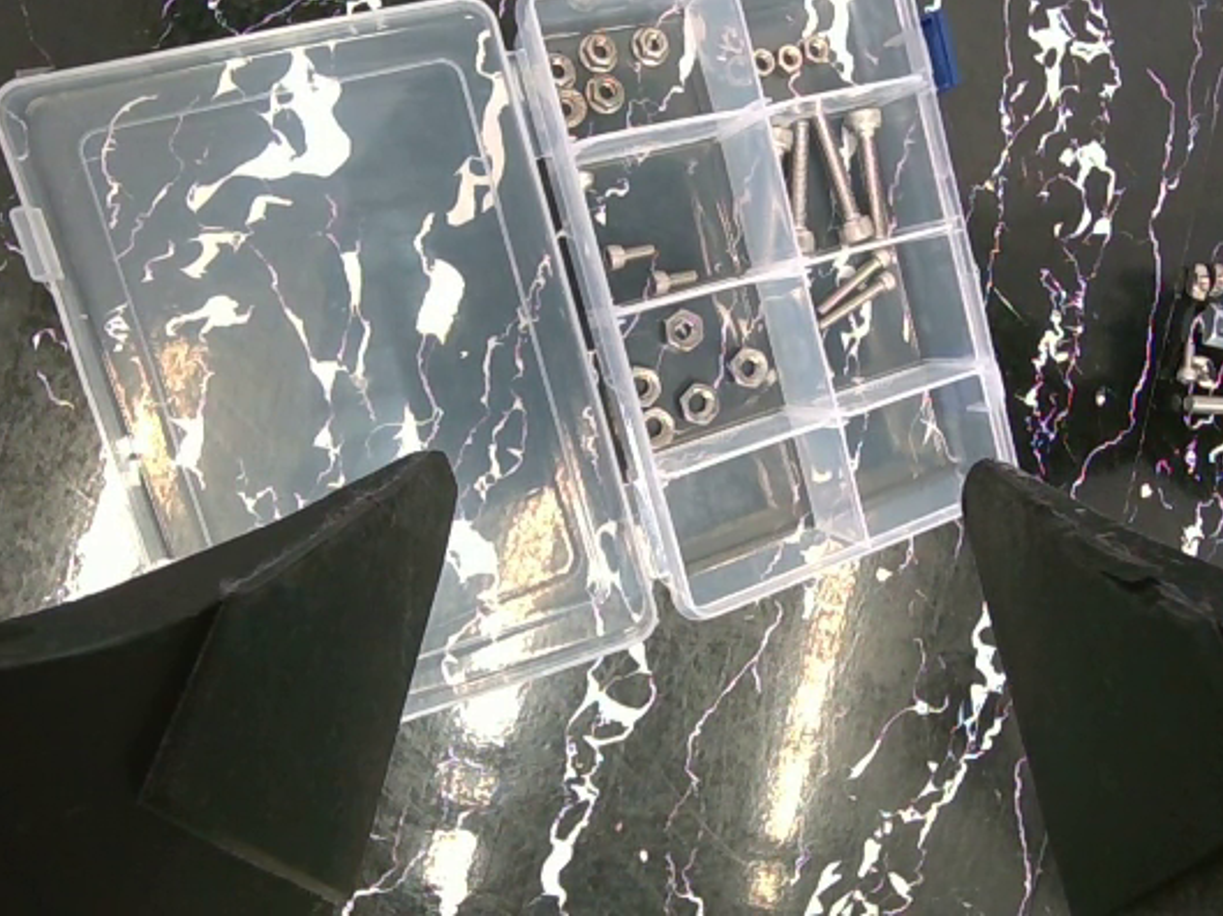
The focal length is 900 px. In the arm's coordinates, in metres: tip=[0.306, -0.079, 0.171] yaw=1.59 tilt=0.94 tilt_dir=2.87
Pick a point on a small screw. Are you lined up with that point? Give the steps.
Small screw: pixel (636, 255)
Where the gripper would land, going straight down: (532, 431)
Offset right in the image ≈ 0.033 m
Offset up in the image ≈ 0.059 m
Image right, in the arm's axes = (cos(yaw), sin(yaw)) = (cos(1.59), sin(1.59)) = (-0.019, 1.000)
Image up, in the arm's axes = (-sin(yaw), cos(yaw)) = (-1.000, -0.019)
Move = offset right * image right + offset up * image up = 0.033 * (-0.019, 1.000) + 0.059 * (-1.000, -0.019) = (-0.060, 0.032) m
Goal = tip + move = (0.306, -0.079) + (-0.060, 0.032) = (0.246, -0.047) m
Length of the move = sqrt((-0.060)^2 + 0.032^2) = 0.068 m
Lined up (within 0.02 m)? 0.068 >= 0.02, so no
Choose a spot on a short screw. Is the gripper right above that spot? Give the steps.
Short screw: pixel (884, 285)
Where the gripper would land, going straight down: (532, 431)
Offset right in the image ≈ 0.130 m
Offset up in the image ≈ 0.055 m
Image right, in the arm's axes = (cos(yaw), sin(yaw)) = (cos(1.59), sin(1.59)) = (-0.019, 1.000)
Image up, in the arm's axes = (-sin(yaw), cos(yaw)) = (-1.000, -0.019)
Move = offset right * image right + offset up * image up = 0.130 * (-0.019, 1.000) + 0.055 * (-1.000, -0.019) = (-0.057, 0.129) m
Goal = tip + move = (0.306, -0.079) + (-0.057, 0.129) = (0.249, 0.050) m
Length of the move = sqrt((-0.057)^2 + 0.129^2) = 0.141 m
Lined up (within 0.02 m)? 0.141 >= 0.02, so no
